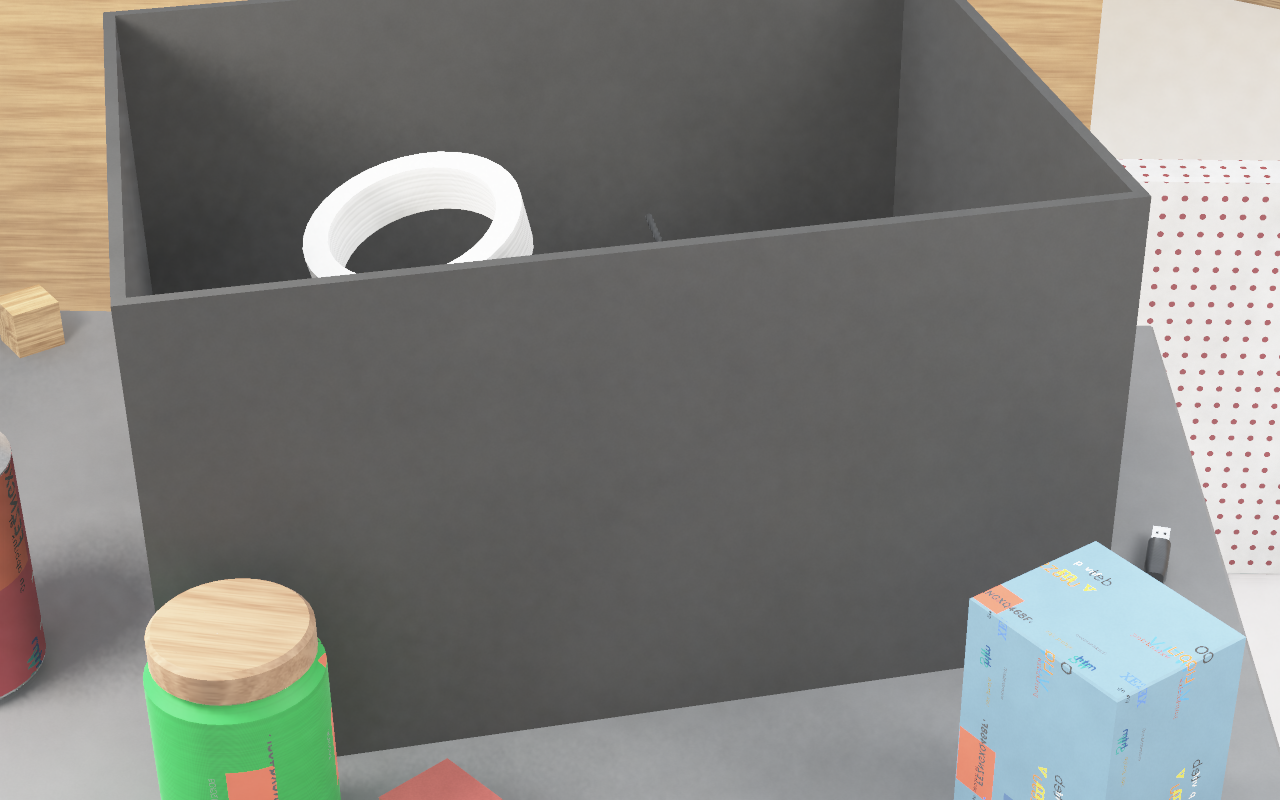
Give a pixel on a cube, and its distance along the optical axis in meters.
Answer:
(30, 321), 1.230 meters

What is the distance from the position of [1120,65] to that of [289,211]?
10.091ft

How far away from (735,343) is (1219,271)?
66.50 inches

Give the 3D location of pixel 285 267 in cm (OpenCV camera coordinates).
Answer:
(-18.0, -6.7, 115.3)

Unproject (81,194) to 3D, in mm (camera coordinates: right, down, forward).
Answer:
(-400, -147, 1628)

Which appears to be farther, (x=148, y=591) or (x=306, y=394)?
(x=148, y=591)

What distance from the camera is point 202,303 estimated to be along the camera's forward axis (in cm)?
82.7

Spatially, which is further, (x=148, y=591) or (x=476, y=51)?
(x=476, y=51)

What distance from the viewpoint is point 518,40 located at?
1.12m

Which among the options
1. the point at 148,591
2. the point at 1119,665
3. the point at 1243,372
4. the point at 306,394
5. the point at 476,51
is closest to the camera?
the point at 1119,665

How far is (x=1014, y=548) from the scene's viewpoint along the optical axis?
964 millimetres

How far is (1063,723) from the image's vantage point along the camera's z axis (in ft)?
2.64

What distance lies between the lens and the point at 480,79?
1124 millimetres

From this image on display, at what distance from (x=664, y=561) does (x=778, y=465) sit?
62mm

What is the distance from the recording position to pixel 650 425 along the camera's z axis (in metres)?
0.89

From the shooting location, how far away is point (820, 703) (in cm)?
97.1

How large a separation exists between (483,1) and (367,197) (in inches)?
5.42

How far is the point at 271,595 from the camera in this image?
0.86 meters
